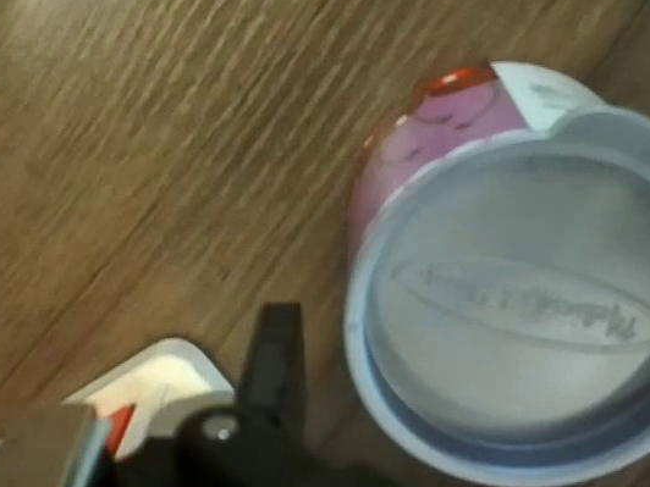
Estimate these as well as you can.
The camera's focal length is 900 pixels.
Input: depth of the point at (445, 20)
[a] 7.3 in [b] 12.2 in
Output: [a] 7.3 in
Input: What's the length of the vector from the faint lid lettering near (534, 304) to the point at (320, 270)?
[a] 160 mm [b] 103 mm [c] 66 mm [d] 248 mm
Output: [c] 66 mm
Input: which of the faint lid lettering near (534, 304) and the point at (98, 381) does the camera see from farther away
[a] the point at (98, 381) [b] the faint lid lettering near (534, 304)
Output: [a] the point at (98, 381)
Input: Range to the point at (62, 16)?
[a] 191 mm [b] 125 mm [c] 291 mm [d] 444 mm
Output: [a] 191 mm
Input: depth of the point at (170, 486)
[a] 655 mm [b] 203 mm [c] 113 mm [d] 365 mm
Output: [c] 113 mm
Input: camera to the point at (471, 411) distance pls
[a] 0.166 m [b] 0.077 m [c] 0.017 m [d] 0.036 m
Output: [a] 0.166 m
